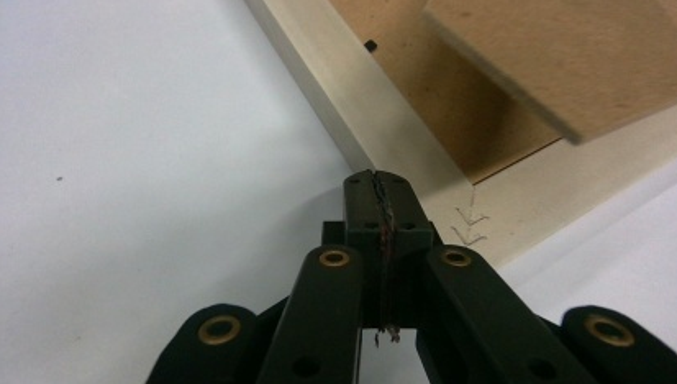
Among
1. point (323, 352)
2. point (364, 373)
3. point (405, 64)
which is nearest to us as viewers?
point (323, 352)

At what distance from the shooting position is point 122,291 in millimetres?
107

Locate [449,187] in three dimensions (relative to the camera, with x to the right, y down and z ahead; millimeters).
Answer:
(35, -1, 111)

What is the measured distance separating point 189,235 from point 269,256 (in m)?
0.027

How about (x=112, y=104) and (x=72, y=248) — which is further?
(x=112, y=104)

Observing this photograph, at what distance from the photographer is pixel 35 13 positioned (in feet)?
0.511

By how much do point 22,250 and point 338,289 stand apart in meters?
0.111

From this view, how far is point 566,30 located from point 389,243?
61 millimetres

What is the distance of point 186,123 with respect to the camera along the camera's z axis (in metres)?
0.134

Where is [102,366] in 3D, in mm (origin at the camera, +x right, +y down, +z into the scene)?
(-65, 48, 98)

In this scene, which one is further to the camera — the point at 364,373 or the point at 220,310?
the point at 364,373

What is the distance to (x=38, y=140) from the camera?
12.9cm

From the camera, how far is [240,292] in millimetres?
108

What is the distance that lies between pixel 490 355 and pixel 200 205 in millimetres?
100

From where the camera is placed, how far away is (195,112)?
0.448 feet

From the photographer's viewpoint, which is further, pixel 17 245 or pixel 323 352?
pixel 17 245

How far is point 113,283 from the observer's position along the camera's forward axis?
4.26 inches

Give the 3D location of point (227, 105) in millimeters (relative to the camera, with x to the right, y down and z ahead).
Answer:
(-43, -33, 138)

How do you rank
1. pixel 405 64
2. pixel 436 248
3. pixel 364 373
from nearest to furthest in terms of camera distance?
1. pixel 436 248
2. pixel 364 373
3. pixel 405 64

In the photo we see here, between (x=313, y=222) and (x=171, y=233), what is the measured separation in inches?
1.82

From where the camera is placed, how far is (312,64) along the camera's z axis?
12.5 cm

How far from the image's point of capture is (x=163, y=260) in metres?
0.112

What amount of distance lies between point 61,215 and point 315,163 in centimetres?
8.6
